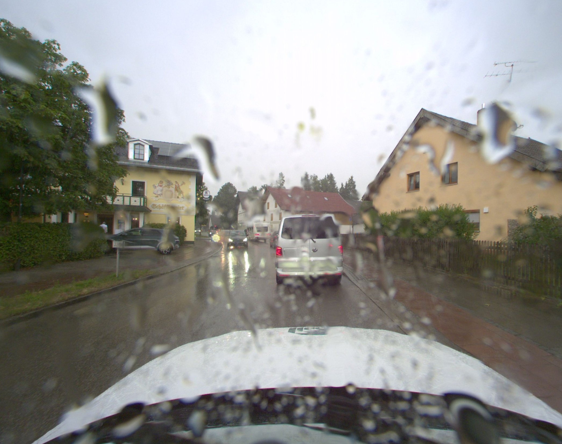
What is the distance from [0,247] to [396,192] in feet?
62.7

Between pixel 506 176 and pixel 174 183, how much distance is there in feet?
79.1

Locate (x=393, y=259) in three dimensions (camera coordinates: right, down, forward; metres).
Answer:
(5.10, 1.64, 11.22)

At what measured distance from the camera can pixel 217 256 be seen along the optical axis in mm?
17728

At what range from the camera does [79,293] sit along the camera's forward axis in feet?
22.1

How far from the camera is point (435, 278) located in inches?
271

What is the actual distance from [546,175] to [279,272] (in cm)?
1215

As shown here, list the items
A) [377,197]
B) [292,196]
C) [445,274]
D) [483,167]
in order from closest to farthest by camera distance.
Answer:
[445,274]
[483,167]
[377,197]
[292,196]

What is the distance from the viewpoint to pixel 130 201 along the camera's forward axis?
22.9 m

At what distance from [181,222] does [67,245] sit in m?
13.3

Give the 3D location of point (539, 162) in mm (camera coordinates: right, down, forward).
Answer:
(10255, -2323, 9399)

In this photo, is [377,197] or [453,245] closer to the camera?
[453,245]

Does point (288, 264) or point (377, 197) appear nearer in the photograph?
point (288, 264)

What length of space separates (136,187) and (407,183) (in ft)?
72.0

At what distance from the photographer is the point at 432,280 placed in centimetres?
663

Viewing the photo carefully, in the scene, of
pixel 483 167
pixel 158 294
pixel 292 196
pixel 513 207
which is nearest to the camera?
pixel 513 207

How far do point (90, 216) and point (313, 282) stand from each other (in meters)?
22.8

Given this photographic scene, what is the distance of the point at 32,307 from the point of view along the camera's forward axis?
5554mm

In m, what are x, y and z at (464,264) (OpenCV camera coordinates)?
(5.30, 1.19, 6.97)

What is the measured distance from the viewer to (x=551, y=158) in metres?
11.6

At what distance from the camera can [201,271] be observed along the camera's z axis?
34.3 ft

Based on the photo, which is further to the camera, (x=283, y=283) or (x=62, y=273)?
(x=62, y=273)

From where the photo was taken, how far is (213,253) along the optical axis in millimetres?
19045
